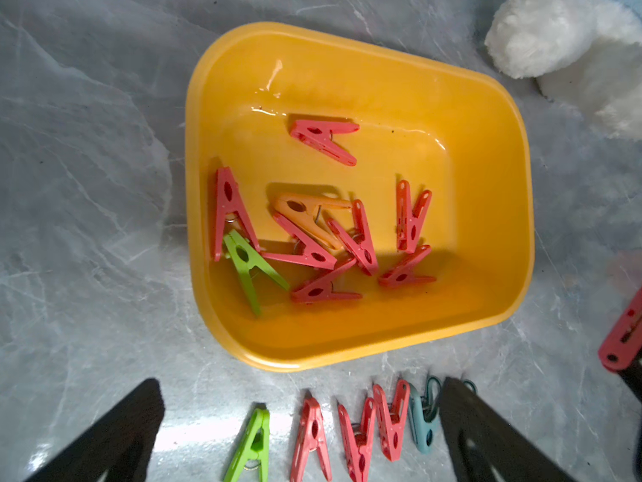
what's the forward distance to the red clothespin at pixel x=636, y=324 from the fingertips along the approach axis
A rough figure will do.
Answer: Around 50 mm forward.
Based on this wrist cam shot, is the red clothespin at pixel x=636, y=324 left of where the TCP is now?
Answer: No
Across and up/down, how far is the white plush bear at pixel x=602, y=39 from where the TCP is pointing? A rough figure will do.
Answer: 281 mm right and 116 mm up, roughly.
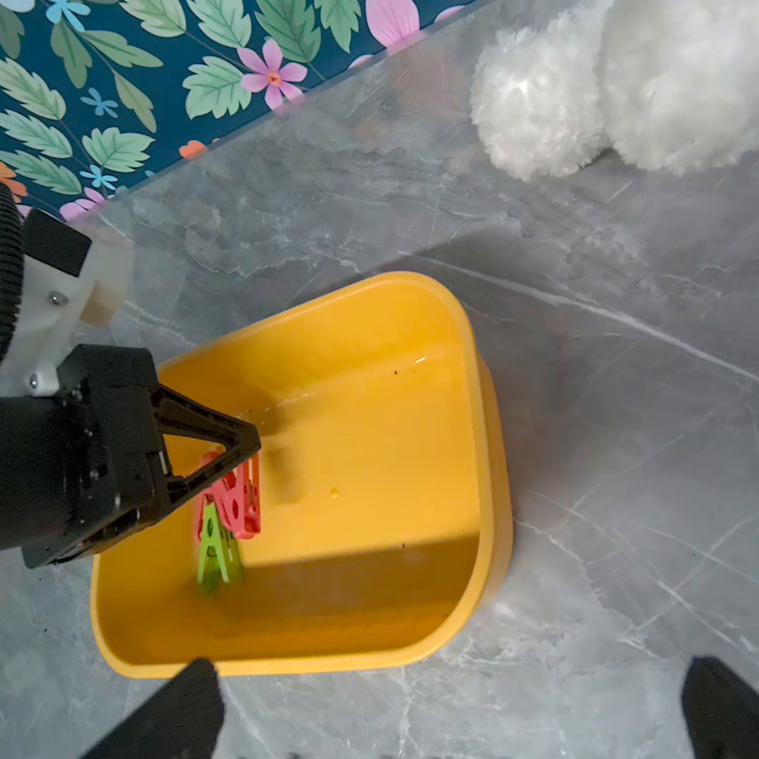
what's the forward distance to the green clothespin at pixel x=218, y=554 from the fingertips along the approach axis
A rough figure will do.
Answer: Around 167 mm forward.
Based on this wrist cam shot, is the green clothespin at pixel x=218, y=554 left of where the TCP is now?
Answer: Yes
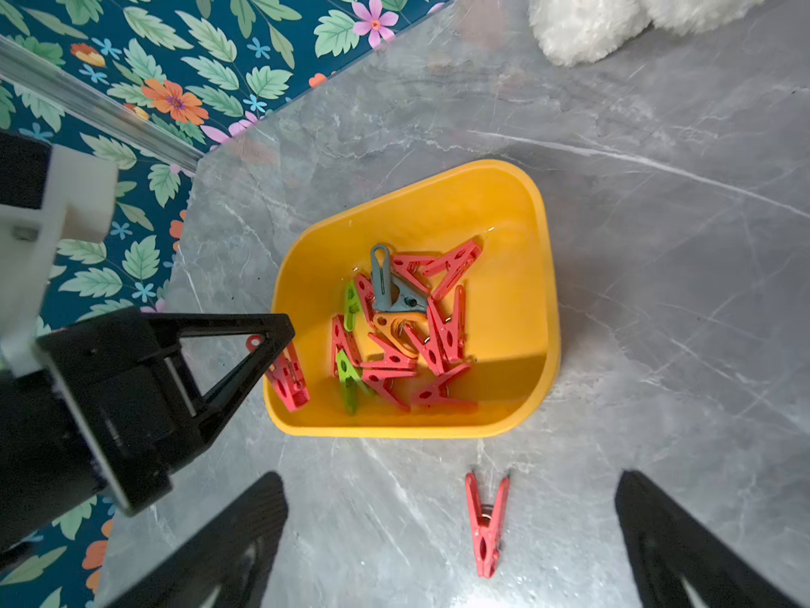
what's the forward distance to the red clothespin at pixel x=286, y=376 from the fingertips along the approach axis
A rough figure will do.
Answer: Around 120 mm forward.
Based on this wrist cam shot, is the red clothespin at pixel x=286, y=376 left of where the TCP is now?
Answer: Yes
